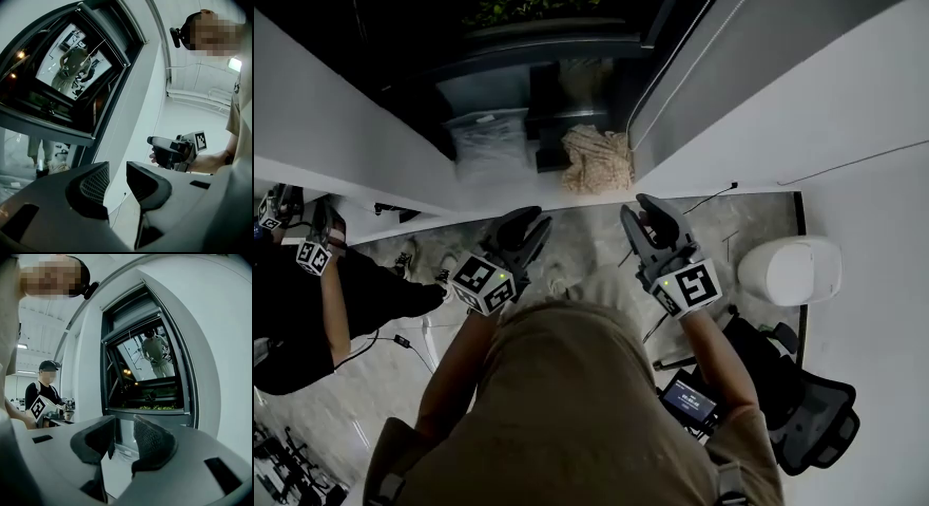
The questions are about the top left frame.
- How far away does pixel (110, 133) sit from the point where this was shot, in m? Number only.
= 0.566
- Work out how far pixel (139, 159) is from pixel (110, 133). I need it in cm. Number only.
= 52.4
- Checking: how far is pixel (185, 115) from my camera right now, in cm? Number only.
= 166.3
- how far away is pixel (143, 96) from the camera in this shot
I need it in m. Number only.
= 0.529
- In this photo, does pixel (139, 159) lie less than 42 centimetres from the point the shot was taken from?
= no
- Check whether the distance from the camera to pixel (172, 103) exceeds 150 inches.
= no
